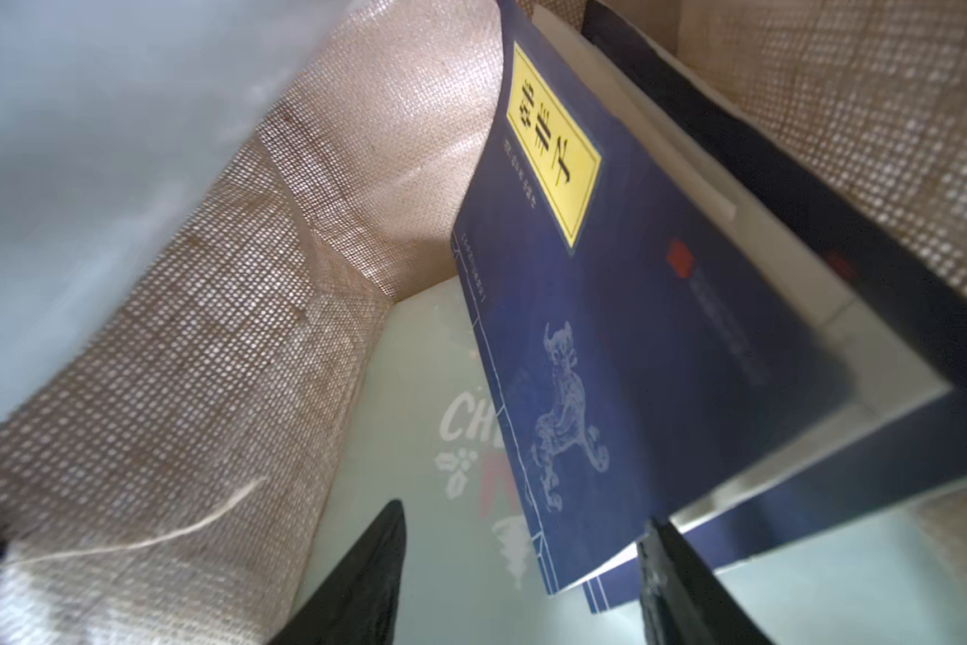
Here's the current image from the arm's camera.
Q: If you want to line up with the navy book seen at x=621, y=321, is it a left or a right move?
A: Right.
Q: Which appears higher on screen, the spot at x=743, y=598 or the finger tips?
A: The finger tips.
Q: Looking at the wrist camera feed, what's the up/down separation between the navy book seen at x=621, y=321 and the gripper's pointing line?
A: Up 3.9 centimeters.
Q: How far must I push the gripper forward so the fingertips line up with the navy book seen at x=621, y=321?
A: 2.6 centimeters.
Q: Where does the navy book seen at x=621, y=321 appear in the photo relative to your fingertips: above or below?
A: Above.
